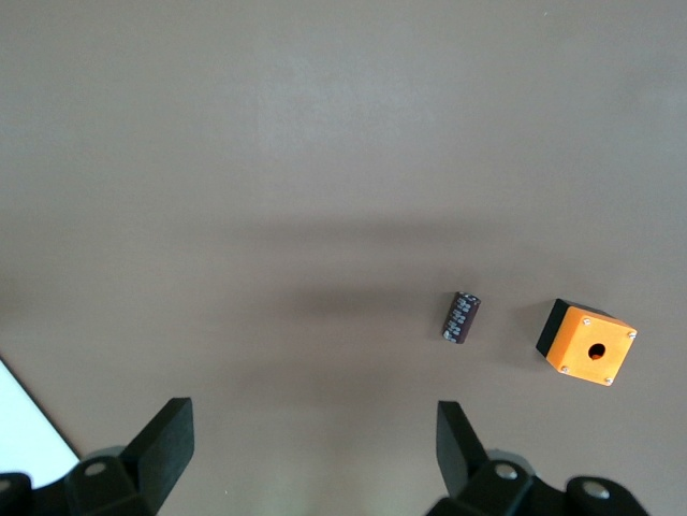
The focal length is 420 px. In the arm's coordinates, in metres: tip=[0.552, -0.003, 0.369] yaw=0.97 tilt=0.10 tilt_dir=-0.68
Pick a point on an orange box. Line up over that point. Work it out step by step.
Orange box: pixel (585, 343)
Where the gripper would land: (336, 244)
Error right in the image ≈ 0.295 m
Error up in the image ≈ -0.111 m
Image right, in the arm's axes = (cos(yaw), sin(yaw)) = (cos(0.97), sin(0.97)) = (0.565, 0.825)
Image up, in the arm's axes = (-sin(yaw), cos(yaw)) = (-0.825, 0.565)
Move = error right × image right + error up × image up = 0.295 × (0.565, 0.825) + (-0.111) × (-0.825, 0.565) = (0.258, 0.181) m
Target = tip + move = (0.552, -0.003) + (0.258, 0.181) = (0.810, 0.178) m
Length of the move = √(0.258² + 0.181²) = 0.315 m
Lined up already (within 0.02 m)? 0.315 ≥ 0.02, so no
